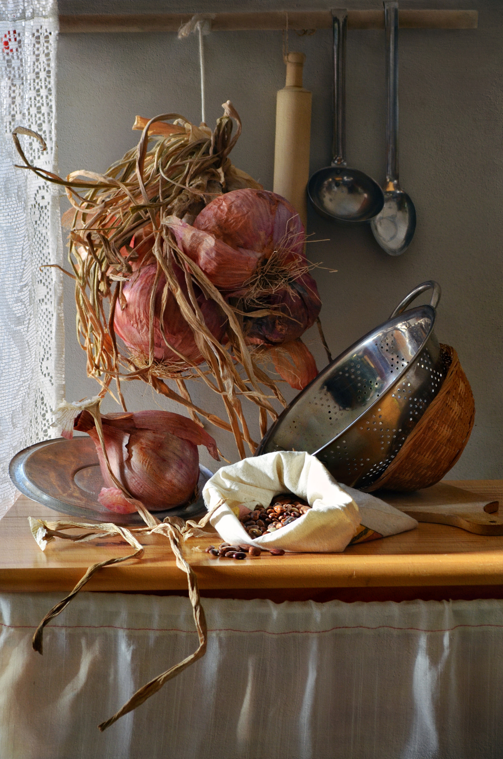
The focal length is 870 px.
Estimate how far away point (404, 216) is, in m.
1.143
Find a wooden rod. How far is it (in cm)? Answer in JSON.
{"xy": [263, 22], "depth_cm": 110.9}
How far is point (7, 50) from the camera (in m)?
1.026
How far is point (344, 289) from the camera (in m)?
1.180
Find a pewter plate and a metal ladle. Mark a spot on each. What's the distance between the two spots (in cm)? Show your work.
Pewter plate: at (79, 482), depth ~ 101.6 cm
Metal ladle: at (337, 178), depth ~ 110.6 cm
Difference across the image ~ 48.9 cm
Depth difference = 110.6 - 101.6 = 9.0 cm
Total distance = sqrt(difference across the image**2 + depth difference**2) = sqrt(48.9**2 + 9.0**2) = 49.7 cm
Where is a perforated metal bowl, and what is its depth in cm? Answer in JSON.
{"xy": [368, 396], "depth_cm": 107.7}
